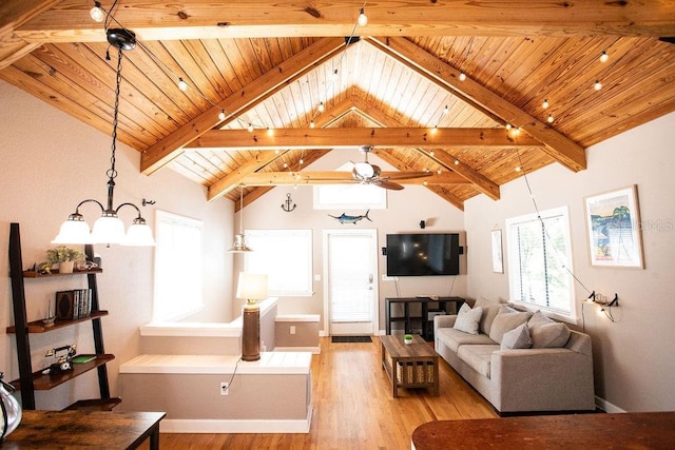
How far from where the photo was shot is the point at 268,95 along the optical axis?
374 cm

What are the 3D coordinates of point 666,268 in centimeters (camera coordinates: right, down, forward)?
(275, 36, 289)

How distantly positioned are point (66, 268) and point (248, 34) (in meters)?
2.01

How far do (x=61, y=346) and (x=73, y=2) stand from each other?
2.30m

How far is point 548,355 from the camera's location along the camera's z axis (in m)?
3.46

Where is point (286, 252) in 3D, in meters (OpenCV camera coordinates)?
(-1.04, 0.56, 7.02)

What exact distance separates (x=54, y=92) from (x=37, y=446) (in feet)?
7.32

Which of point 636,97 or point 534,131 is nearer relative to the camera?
point 636,97

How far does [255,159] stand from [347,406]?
3.59 metres

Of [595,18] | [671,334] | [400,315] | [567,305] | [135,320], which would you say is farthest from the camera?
[400,315]

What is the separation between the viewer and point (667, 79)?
2.60 metres

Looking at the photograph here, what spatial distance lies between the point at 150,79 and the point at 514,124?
354cm

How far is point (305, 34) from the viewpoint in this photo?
2.03 meters

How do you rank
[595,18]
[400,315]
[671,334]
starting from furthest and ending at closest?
[400,315], [671,334], [595,18]

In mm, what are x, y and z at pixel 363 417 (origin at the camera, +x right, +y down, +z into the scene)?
(263, 1963, 3508)

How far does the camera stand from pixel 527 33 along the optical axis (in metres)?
2.02

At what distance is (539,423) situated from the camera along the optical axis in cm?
141

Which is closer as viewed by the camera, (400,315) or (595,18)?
(595,18)

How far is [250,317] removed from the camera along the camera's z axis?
3.44m

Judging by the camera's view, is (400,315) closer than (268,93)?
No

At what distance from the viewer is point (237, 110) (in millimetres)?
3525

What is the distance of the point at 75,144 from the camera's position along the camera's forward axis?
2.73 m

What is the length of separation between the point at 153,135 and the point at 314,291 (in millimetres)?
4306
